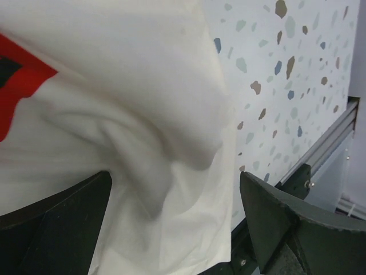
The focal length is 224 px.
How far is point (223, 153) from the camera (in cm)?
22.1
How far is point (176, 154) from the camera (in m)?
0.180
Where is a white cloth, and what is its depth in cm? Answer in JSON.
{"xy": [143, 86], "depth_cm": 14.0}
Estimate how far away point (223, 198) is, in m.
0.239
